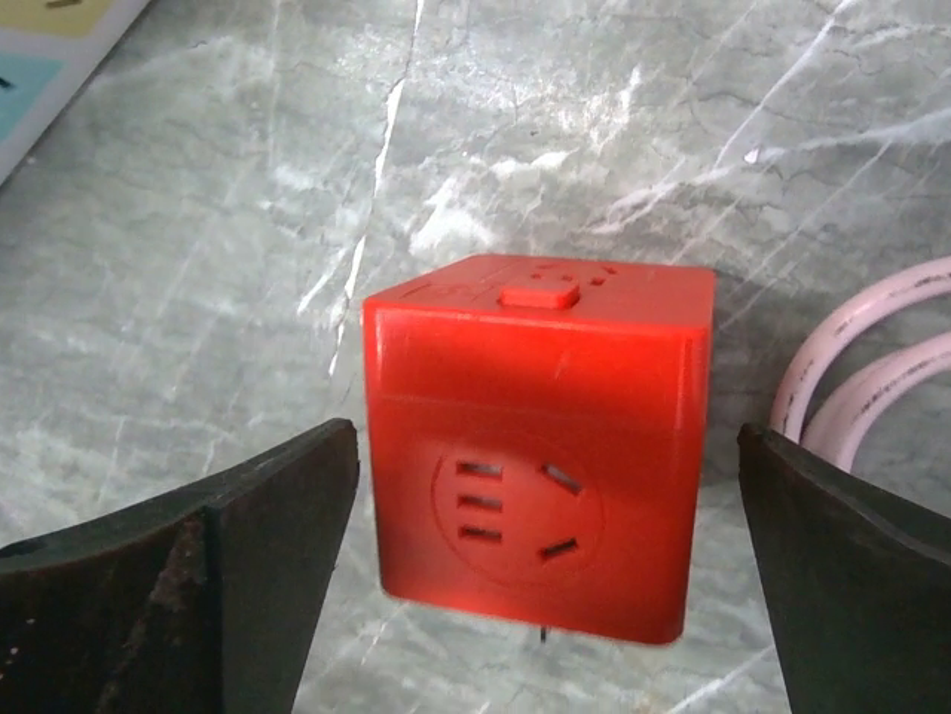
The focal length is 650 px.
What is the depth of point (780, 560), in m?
0.117
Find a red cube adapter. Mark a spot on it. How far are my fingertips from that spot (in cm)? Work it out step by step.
Where the fingertips would meet: pixel (545, 435), depth ≈ 14.9 cm
Red cube adapter: pixel (538, 353), depth ≈ 10.2 cm
Ahead = object depth - fingertip depth = 10.2 - 14.9 = -4.7 cm
Right of the fingertips ≈ 0.1 cm
Down from the fingertips ≈ -1.9 cm
Straight-line distance = √(ahead² + right² + down²) = √((-4.7)² + 0.1² + (-1.9)²) = 5.1 cm
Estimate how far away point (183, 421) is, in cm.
20.0
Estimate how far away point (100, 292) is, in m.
0.194
